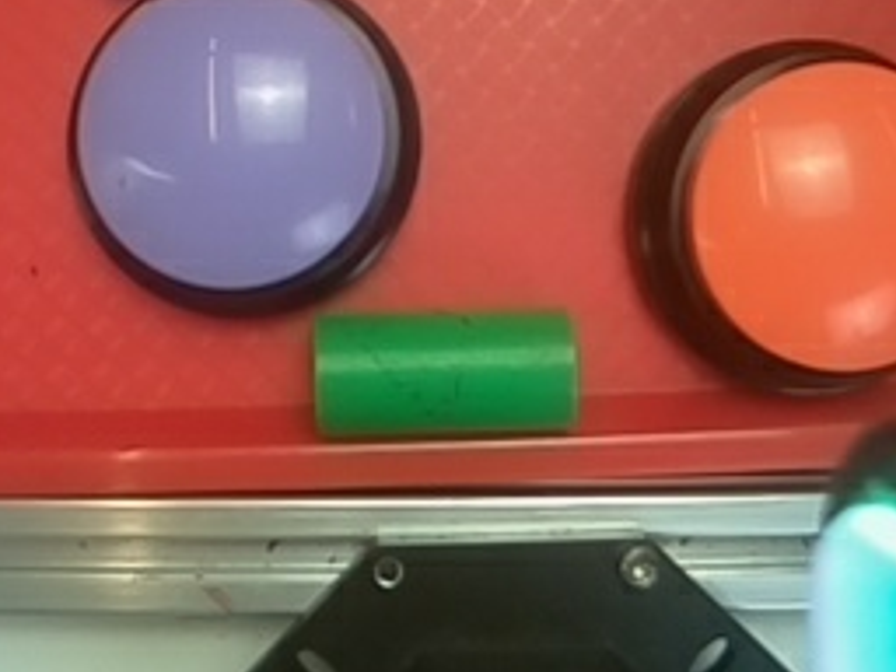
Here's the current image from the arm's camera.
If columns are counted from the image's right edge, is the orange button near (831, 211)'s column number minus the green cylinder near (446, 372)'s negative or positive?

negative

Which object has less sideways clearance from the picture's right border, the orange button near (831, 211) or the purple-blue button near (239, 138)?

the orange button

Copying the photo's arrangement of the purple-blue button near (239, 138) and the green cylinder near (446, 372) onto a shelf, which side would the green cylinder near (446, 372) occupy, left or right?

right

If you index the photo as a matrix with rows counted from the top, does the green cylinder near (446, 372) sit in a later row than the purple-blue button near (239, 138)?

yes

